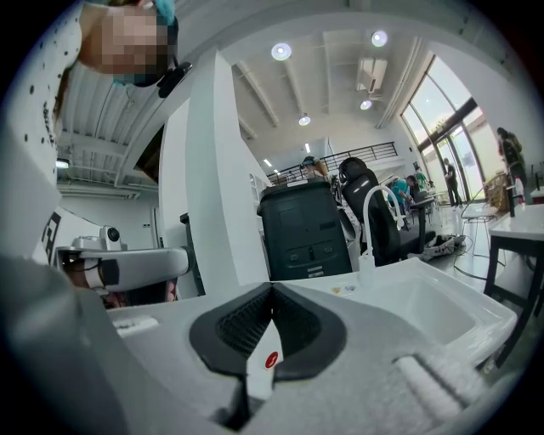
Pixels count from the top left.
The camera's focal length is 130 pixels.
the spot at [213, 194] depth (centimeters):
44.6
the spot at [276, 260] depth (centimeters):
81.8
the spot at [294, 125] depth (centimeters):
513.0
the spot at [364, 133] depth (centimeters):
453.9
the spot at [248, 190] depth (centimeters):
63.5
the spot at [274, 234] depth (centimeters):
82.9
